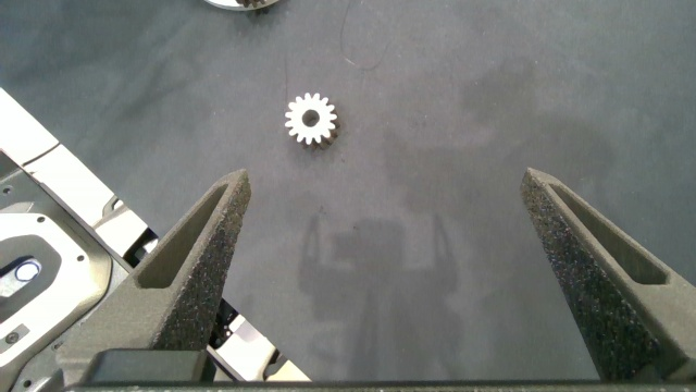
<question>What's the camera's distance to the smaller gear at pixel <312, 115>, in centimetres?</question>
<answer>The camera is 29.3 centimetres from the smaller gear at pixel <312, 115>.</answer>
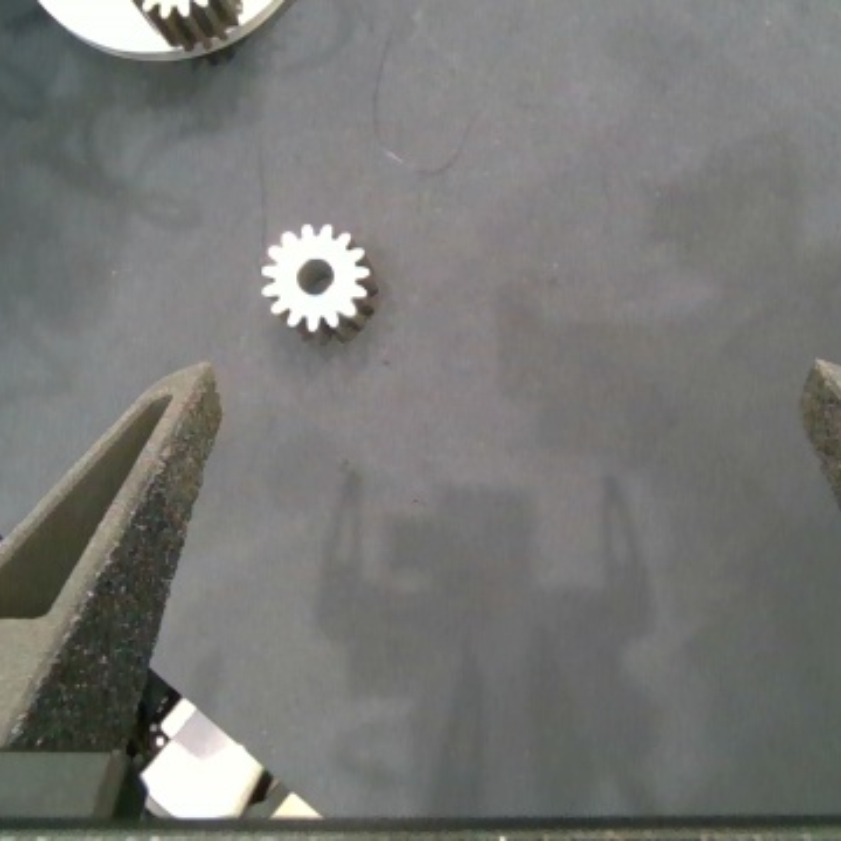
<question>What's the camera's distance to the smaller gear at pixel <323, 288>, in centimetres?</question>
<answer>The camera is 30.6 centimetres from the smaller gear at pixel <323, 288>.</answer>
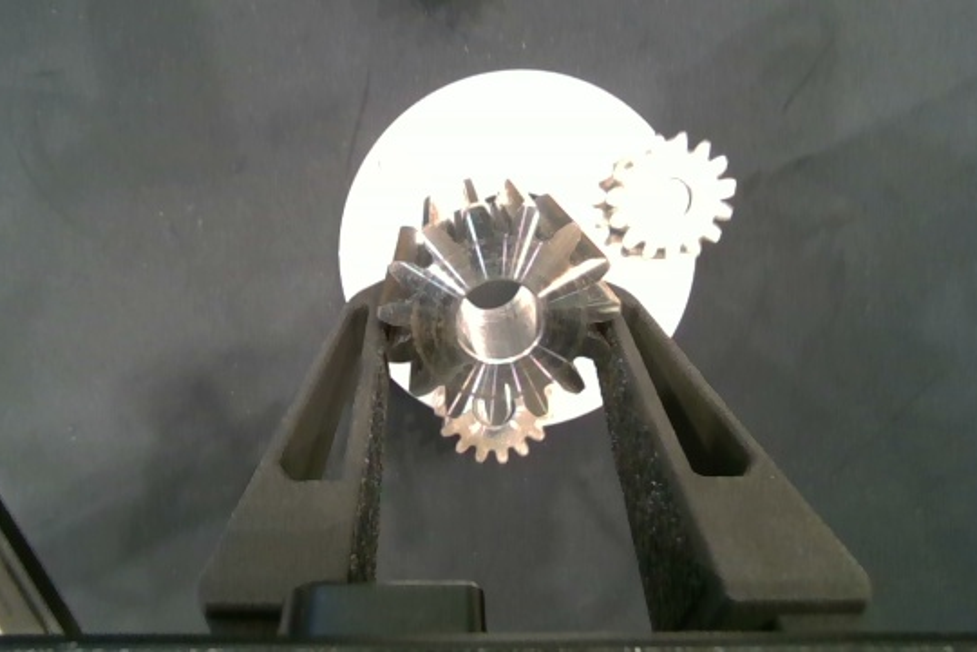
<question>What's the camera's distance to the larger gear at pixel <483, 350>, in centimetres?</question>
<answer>The camera is 10.7 centimetres from the larger gear at pixel <483, 350>.</answer>
